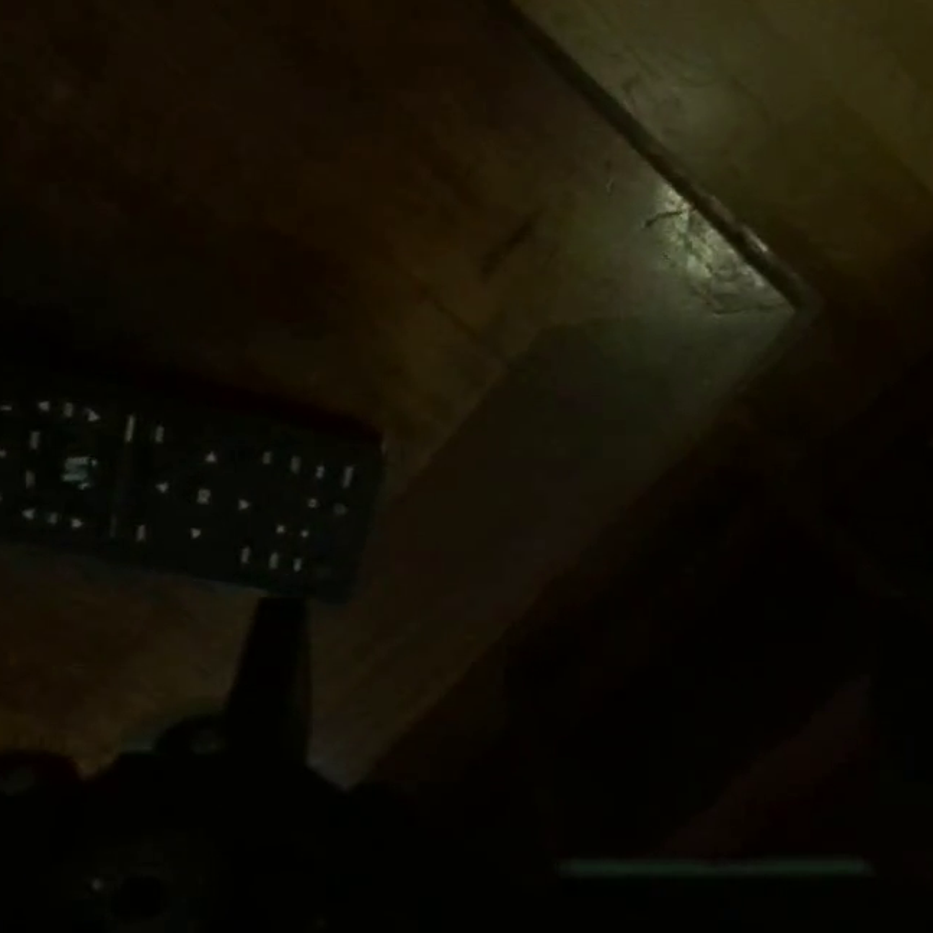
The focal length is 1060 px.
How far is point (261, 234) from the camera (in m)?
0.312
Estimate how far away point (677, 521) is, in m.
1.154
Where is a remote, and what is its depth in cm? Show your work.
Position in the image: (107, 447)
Edges: (77, 550), (113, 372)
Apparent size = sqrt((113 - 77)^2 + (550 - 372)^2) = 182 px
True size: about 5.6 cm
Distance = focal length * true size / apparent size = 1060 * 5.6 / 182 = 32.6 cm
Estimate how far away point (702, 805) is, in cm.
85.5
